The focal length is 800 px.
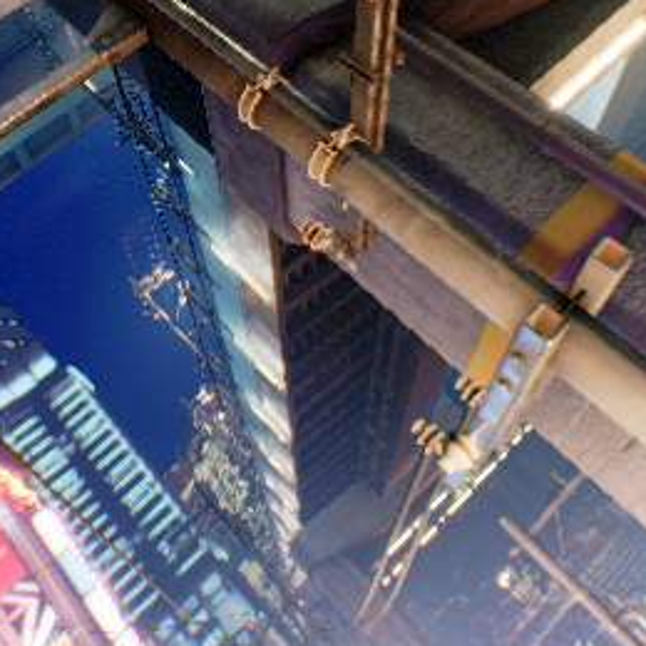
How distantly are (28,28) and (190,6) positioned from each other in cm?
1375

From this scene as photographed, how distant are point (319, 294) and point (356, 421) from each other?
496 inches

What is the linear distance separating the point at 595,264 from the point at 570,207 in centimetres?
481

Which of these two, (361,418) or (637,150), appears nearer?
(361,418)

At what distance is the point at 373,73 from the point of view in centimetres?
253

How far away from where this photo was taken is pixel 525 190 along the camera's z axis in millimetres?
7095

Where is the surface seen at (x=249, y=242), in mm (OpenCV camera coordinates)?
(-1407, -1569, 14921)

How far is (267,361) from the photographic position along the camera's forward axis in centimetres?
2064

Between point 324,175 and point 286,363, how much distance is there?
17.0 m

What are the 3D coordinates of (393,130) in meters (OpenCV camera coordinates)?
(0.64, -1.81, 7.36)

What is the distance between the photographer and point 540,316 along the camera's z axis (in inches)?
96.4

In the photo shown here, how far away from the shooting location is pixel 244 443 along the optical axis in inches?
1297

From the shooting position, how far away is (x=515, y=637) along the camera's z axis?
4485cm

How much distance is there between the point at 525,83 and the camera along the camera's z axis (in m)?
8.69

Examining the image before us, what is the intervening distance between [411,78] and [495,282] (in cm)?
543

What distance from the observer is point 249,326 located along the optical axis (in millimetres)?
19551

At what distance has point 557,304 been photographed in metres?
2.60

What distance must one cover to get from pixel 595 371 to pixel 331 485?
35.1 m

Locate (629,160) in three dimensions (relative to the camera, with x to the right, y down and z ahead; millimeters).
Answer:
(2599, -1469, 7238)
